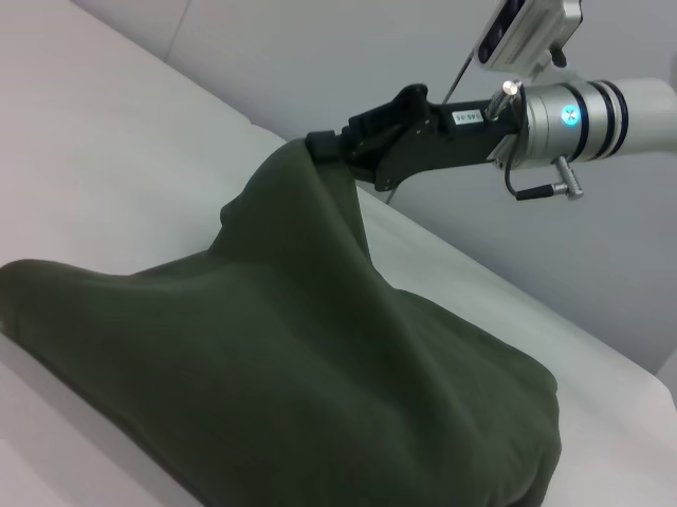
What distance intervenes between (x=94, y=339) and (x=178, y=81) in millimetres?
653

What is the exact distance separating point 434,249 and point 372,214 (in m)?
0.08

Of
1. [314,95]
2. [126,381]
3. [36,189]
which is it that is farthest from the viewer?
[314,95]

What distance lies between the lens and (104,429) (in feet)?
0.81

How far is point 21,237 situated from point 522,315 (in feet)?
1.68

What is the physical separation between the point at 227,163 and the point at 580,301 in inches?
18.53

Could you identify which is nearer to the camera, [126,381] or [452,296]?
[126,381]

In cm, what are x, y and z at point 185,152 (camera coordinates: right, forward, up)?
(-13.8, 61.0, 10.0)

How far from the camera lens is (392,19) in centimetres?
83.0

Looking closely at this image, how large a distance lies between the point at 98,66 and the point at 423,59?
15.43 inches

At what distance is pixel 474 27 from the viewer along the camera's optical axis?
0.80 metres

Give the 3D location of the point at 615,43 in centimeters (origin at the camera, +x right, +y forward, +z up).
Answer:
(32.3, 74.2, 24.5)

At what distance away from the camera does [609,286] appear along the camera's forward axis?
2.611ft

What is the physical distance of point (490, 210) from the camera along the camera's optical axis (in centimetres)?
83.1

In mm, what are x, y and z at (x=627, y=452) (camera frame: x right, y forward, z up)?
(228, 502, -150)

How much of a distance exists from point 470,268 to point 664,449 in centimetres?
28.1

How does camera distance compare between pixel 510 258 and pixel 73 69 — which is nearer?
pixel 73 69

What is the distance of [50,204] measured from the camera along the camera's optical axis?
38.8cm

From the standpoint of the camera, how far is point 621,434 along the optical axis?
1.738 ft

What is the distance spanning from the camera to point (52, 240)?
0.35m

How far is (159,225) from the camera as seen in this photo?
17.18 inches

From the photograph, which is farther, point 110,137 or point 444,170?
point 444,170

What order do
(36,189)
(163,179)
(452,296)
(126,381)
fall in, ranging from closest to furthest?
(126,381) < (36,189) < (163,179) < (452,296)
